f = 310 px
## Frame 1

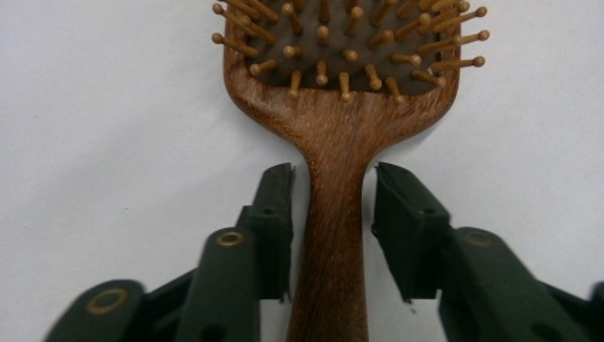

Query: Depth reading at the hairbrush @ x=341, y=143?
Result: About 9.2 cm.
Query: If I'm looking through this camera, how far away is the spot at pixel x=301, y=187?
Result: About 10.0 cm.
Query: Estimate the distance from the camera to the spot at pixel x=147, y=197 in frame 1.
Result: About 11.4 cm.
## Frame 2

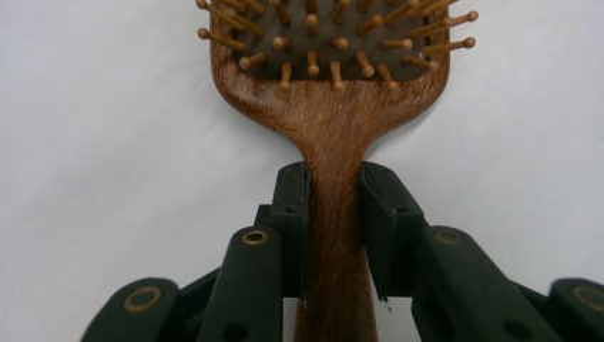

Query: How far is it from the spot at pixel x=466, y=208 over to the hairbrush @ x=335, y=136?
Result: About 5.9 cm.
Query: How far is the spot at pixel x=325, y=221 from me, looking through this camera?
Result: About 8.8 cm.
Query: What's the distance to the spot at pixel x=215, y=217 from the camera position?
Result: About 11.2 cm.
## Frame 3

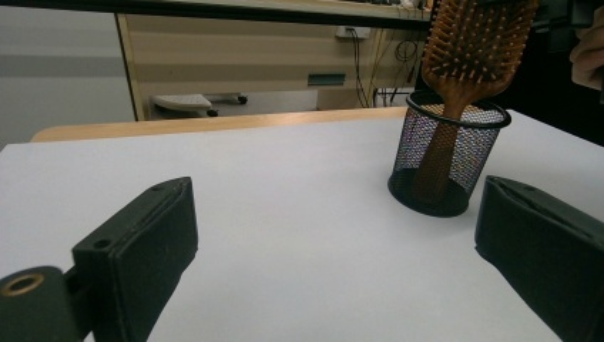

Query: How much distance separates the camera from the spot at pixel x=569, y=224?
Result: About 6.7 cm.
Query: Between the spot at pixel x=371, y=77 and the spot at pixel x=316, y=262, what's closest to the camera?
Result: The spot at pixel x=316, y=262.
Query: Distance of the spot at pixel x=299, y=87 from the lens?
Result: About 156.2 cm.
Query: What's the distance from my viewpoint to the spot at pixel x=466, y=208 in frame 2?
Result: About 11.2 cm.
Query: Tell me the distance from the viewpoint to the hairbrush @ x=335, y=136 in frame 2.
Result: About 9.1 cm.
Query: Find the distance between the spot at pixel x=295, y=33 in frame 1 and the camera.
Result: About 8.8 cm.
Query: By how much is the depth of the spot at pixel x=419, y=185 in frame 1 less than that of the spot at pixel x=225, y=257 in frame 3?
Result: 14.7 cm.
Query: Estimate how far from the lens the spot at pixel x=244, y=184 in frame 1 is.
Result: About 11.5 cm.
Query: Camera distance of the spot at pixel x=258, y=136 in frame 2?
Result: About 11.6 cm.
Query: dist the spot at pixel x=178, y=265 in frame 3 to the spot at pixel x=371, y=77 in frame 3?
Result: About 170.1 cm.
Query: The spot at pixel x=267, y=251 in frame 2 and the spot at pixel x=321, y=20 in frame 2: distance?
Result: About 6.6 cm.
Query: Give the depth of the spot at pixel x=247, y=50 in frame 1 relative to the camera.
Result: About 8.9 cm.
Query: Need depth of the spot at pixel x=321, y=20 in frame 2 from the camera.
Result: About 8.9 cm.
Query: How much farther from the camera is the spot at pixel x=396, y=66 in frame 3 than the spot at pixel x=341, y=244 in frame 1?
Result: 157.9 cm.
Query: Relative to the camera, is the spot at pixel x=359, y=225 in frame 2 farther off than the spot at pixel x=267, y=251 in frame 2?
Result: Yes.
